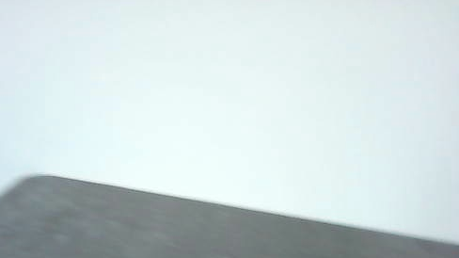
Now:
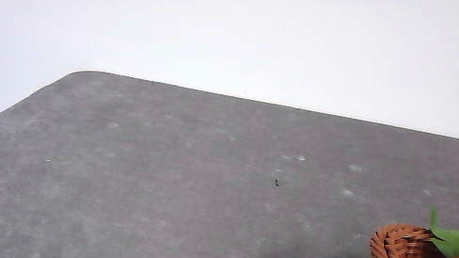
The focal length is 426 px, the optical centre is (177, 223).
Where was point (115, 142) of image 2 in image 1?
[63, 257]
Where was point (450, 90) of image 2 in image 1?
[352, 191]
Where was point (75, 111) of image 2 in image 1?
[25, 224]
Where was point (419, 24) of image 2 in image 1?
[322, 139]
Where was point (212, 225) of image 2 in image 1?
out of view
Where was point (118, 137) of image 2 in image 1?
[66, 250]
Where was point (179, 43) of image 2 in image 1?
[120, 153]
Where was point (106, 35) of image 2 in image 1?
[54, 145]
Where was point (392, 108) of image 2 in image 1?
[307, 205]
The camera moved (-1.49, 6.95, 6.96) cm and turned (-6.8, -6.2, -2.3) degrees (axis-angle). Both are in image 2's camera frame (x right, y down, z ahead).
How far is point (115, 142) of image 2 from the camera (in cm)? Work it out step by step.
In image 1: (63, 257)
Lens distortion: small
With the camera's turn undone = (63, 257) rotated by (6.8, 6.2, 2.3) degrees = (111, 203)
Shift in y = 203 - 142 = 61 px
Pixels from centre = 203 - 223 = -20 px
Depth = (focal length * move down - pixels from centre * move ahead) / shift = (426 * 6.95 - (-20) * 6.96) / 61 = (2960.7 - (-139.2)) / 61 = 3099.9 / 61 = 50.8 cm
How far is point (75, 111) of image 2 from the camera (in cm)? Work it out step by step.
In image 1: (25, 224)
Lens distortion: small
With the camera's turn undone = (25, 224) rotated by (6.8, 6.2, 2.3) degrees = (75, 169)
Shift in y = 169 - 111 = 58 px
Pixels from centre = 169 - 223 = -54 px
Depth = (focal length * move down - pixels from centre * move ahead) / shift = (426 * 6.95 - (-54) * 6.96) / 58 = (2960.7 - (-375.84)) / 58 = 3336.54 / 58 = 57.5 cm
